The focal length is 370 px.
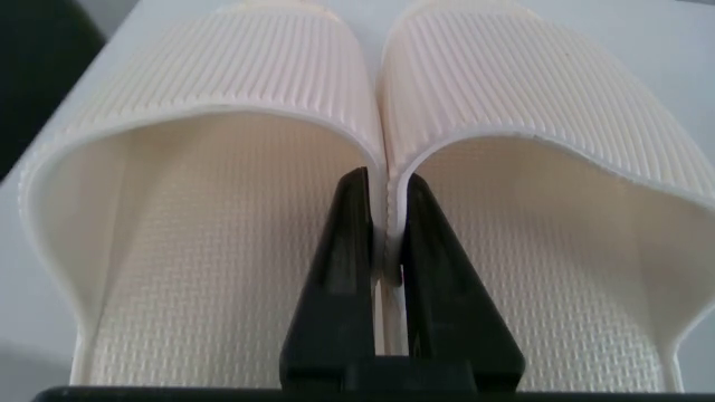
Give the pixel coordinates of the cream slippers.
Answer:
[223, 223]

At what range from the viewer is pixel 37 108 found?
1.340 feet
